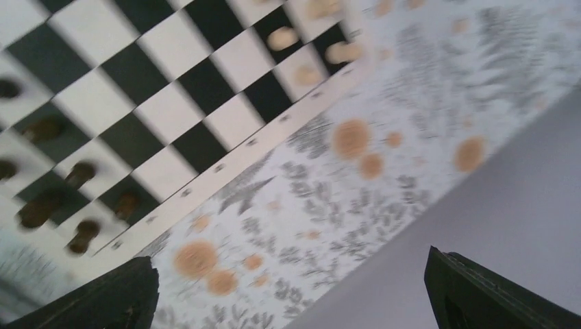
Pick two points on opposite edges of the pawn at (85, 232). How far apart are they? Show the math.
Actual size ≈ 3.0 cm
Endpoints: (72, 251), (94, 220)
Apparent size = √((94 − 72)² + (251 − 220)²) = 38 px
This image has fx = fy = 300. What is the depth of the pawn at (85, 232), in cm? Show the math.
Distance from the camera = focal length × actual size / apparent size = 300 × 3.0 / 38 = 23.7 cm
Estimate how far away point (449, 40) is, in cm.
30.4
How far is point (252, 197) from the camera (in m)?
0.286
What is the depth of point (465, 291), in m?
0.079
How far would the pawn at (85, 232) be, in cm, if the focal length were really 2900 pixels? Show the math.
Distance from the camera = focal length × actual size / apparent size = 2900 × 3.0 / 38 = 228.9 cm
